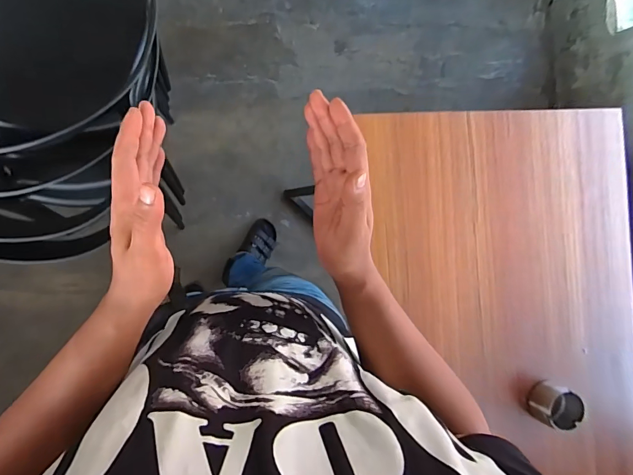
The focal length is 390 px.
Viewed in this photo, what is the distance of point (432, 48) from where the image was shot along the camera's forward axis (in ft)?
5.410

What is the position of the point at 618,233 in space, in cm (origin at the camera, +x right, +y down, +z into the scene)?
(64.0, -0.9, 90.9)

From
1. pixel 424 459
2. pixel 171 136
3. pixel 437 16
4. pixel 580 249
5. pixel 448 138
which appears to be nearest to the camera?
pixel 424 459

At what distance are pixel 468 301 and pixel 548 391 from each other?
0.854ft

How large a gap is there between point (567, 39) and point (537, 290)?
142.3cm

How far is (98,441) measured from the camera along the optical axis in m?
0.217

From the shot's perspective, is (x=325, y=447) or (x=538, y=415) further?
(x=538, y=415)

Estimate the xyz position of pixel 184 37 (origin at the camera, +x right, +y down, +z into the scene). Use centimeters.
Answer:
(-47.7, -71.9, 138.2)

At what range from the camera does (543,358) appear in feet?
2.817

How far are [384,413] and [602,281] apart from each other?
84.4cm

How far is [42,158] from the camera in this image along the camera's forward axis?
2.952 ft

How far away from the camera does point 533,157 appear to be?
839 millimetres

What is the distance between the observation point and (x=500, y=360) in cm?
83.8

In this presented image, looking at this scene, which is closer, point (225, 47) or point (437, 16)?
point (225, 47)

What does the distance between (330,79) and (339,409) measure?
1.440 meters

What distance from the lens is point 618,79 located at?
159.7 centimetres

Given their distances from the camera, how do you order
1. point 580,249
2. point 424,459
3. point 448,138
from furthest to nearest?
point 580,249, point 448,138, point 424,459

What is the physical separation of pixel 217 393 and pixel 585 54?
2.005 metres

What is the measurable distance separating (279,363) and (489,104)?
177.4 cm

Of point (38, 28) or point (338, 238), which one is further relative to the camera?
point (38, 28)

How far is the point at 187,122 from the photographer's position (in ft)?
4.498

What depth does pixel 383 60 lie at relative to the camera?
62.33 inches

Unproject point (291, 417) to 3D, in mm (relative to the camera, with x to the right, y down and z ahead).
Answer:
(-17, 116, 253)
